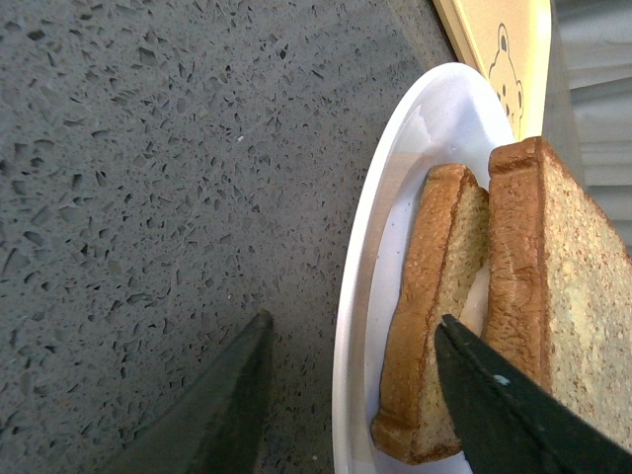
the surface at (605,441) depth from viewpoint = 6.2 cm.
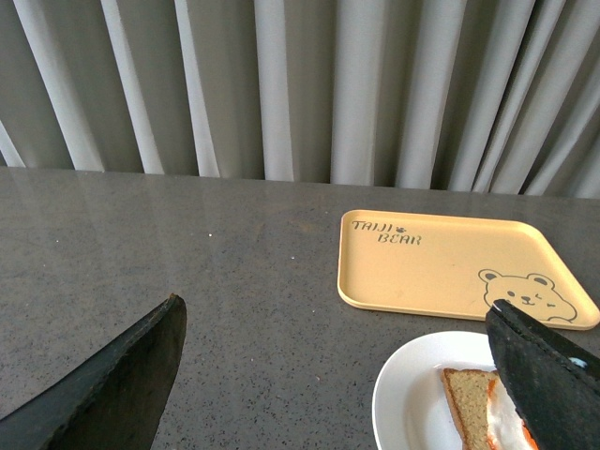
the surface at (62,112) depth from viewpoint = 69.7 cm.
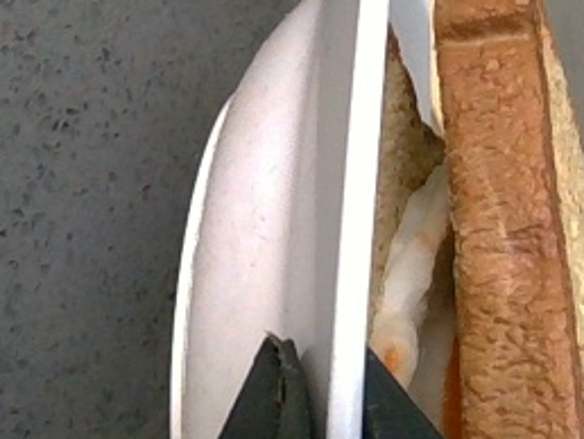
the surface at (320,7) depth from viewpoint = 12.6 cm.
